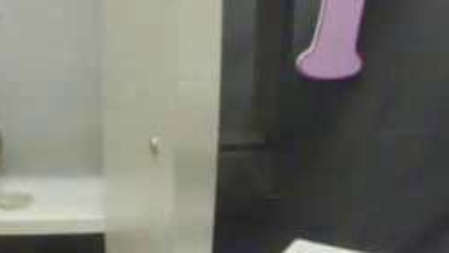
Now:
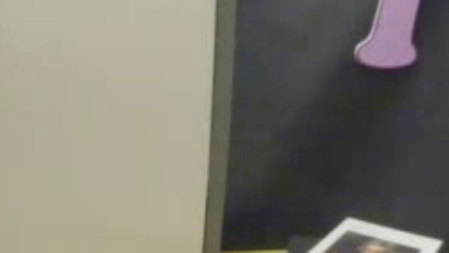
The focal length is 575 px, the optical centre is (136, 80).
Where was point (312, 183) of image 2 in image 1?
[255, 205]
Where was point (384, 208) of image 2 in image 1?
[333, 228]
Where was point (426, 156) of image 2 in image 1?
[375, 169]
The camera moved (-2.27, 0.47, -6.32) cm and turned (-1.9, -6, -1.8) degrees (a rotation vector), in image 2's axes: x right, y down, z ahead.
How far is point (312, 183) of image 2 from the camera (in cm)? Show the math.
Match in image 1: (255, 205)
Lens distortion: too large to triangulate
Depth by eye ≈ 114.6 cm
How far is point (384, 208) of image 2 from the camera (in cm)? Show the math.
Match in image 1: (333, 228)
Lens distortion: too large to triangulate
Depth by eye ≈ 115.0 cm
